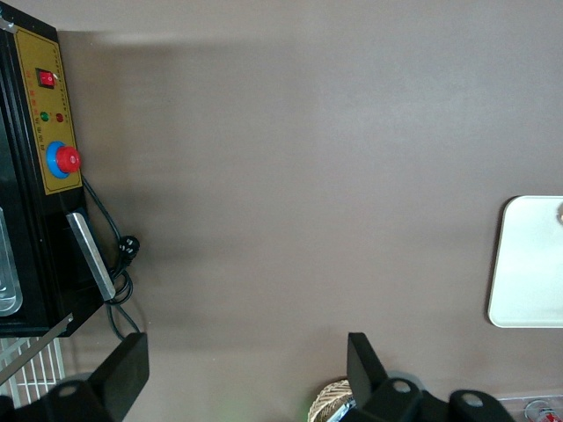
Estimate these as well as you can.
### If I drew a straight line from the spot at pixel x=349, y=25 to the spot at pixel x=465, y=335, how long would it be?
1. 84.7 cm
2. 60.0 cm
2

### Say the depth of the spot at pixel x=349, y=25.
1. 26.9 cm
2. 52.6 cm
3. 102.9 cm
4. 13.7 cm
2

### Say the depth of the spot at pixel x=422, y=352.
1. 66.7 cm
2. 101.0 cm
1

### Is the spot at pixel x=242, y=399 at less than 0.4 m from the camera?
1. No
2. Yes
1

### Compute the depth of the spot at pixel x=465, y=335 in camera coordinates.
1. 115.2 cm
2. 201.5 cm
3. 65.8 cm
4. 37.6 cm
3

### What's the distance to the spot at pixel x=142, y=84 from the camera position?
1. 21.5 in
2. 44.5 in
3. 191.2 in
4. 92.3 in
1

